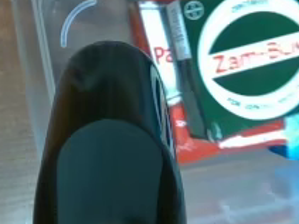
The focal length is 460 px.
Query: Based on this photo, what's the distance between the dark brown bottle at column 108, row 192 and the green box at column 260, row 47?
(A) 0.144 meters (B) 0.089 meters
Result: (A) 0.144 meters
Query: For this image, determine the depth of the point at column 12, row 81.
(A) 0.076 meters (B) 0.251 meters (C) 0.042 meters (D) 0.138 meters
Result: (B) 0.251 meters
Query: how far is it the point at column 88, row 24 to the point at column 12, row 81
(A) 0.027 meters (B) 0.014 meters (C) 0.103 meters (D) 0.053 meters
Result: (D) 0.053 meters
